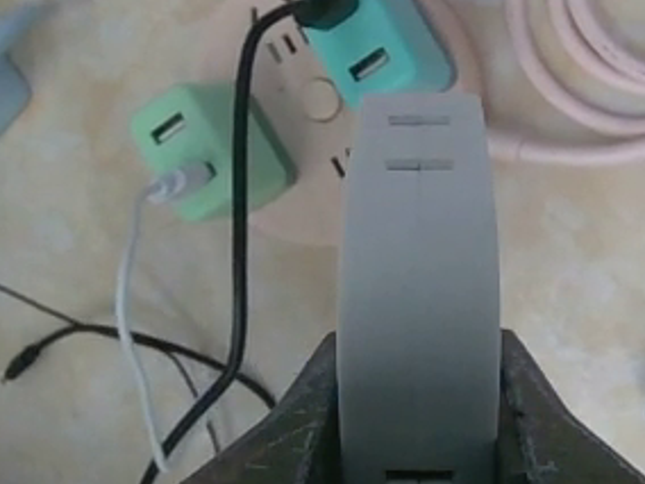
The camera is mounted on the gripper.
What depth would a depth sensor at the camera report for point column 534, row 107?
around 34.2 cm

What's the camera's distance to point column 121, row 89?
around 40.3 cm

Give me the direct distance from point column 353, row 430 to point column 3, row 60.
around 34.0 cm

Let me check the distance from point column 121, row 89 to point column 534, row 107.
around 16.6 cm

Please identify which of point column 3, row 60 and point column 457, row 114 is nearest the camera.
point column 457, row 114

